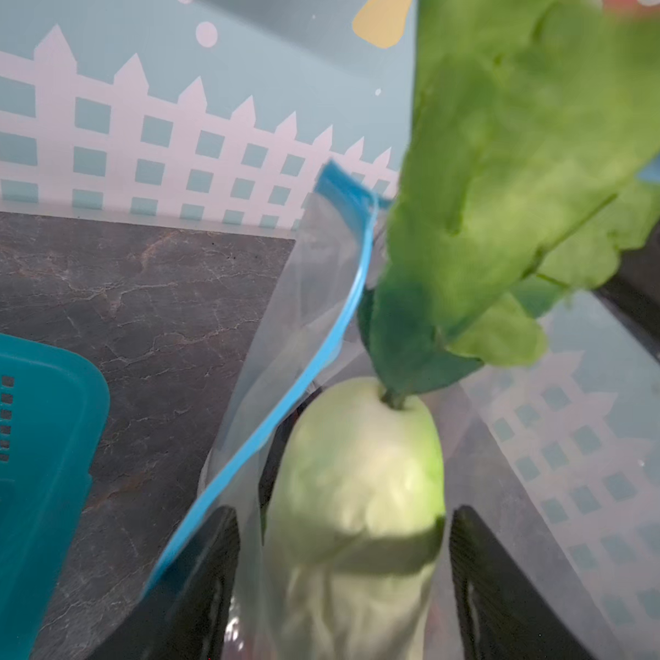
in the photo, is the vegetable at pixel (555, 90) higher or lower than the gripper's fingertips Higher.
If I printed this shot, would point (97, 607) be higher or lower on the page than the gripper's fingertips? Lower.
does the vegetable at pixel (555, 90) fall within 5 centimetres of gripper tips Nope.
